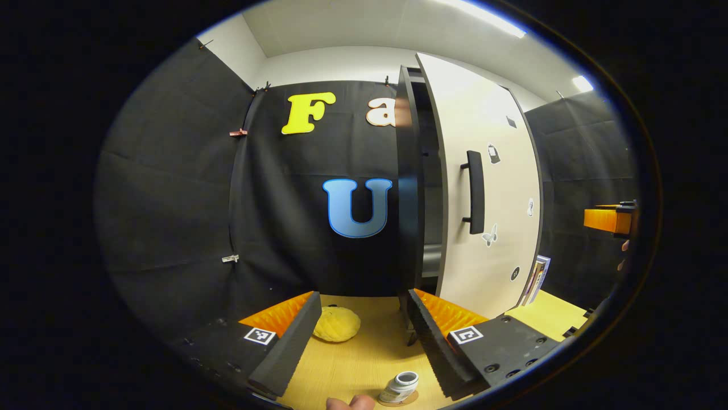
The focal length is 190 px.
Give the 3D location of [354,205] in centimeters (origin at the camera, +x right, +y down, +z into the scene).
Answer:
(-4.0, -0.7, 80.4)

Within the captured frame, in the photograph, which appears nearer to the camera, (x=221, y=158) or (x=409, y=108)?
(x=409, y=108)

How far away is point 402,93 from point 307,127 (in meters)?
0.546

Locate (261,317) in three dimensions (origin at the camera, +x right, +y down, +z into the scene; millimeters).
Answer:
(-68, 84, 85)

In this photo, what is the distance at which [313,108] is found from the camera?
794 mm

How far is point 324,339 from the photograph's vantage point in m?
0.406

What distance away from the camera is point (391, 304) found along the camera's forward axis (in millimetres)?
692

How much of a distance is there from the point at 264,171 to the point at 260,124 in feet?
1.019

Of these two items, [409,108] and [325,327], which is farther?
[325,327]

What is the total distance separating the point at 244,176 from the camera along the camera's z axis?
0.750m

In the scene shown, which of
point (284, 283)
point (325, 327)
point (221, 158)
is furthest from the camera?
point (284, 283)

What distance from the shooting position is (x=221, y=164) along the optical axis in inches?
24.82

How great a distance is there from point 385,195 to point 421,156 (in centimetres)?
46.2

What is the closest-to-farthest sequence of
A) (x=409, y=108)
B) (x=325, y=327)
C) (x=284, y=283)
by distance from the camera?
(x=409, y=108) → (x=325, y=327) → (x=284, y=283)

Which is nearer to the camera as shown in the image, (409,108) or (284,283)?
(409,108)

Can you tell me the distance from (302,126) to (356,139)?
0.942 ft

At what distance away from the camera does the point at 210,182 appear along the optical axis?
1.875 ft

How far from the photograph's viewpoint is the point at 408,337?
0.442 metres

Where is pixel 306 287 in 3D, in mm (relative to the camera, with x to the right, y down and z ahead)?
(-287, 466, 805)

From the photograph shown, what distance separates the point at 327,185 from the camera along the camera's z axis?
0.797 metres

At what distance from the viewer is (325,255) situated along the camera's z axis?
803mm

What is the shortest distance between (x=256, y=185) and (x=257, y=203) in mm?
100

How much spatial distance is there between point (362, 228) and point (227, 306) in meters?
0.806
